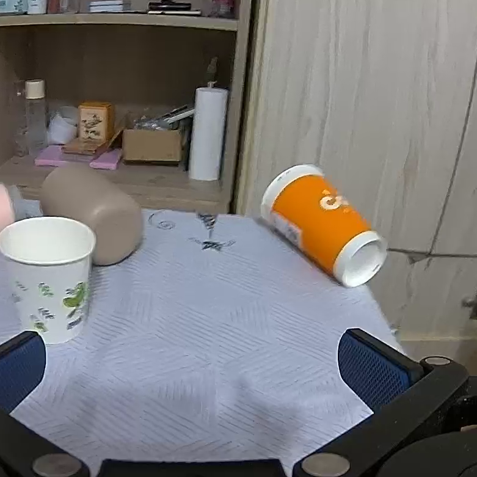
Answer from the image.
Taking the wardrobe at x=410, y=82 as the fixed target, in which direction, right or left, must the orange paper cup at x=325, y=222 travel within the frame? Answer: right
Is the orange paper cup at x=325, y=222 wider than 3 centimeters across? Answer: yes
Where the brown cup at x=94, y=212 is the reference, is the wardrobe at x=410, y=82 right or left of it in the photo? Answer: right
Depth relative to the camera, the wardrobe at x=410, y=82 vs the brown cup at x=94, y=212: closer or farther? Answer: farther
